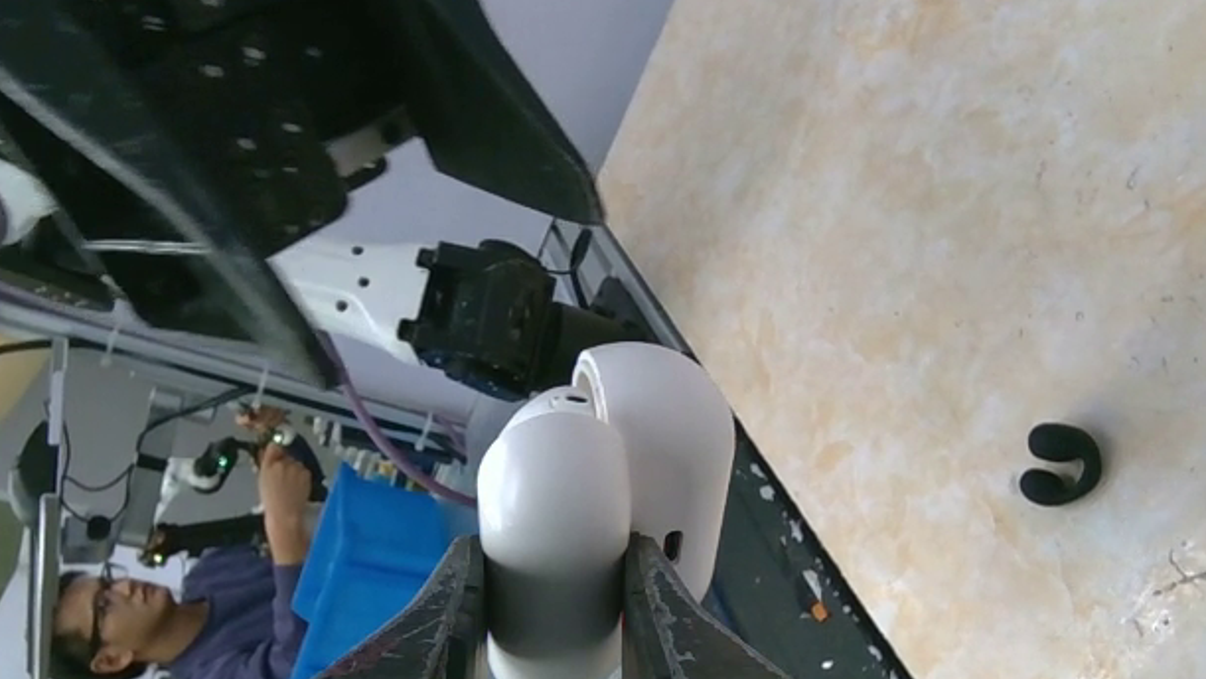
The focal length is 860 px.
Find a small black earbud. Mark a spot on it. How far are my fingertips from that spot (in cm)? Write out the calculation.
Where the fingertips would meet: at (564, 552), depth ≈ 14.9 cm
Small black earbud: at (1058, 443), depth ≈ 26.7 cm
Ahead = object depth - fingertip depth = 26.7 - 14.9 = 11.8 cm
Right of the fingertips ≈ 15.2 cm
Down from the fingertips ≈ -1.8 cm
Straight-line distance = √(ahead² + right² + down²) = √(11.8² + 15.2² + (-1.8)²) = 19.3 cm
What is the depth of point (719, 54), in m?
0.601
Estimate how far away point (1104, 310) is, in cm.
27.6
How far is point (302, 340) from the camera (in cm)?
15.3
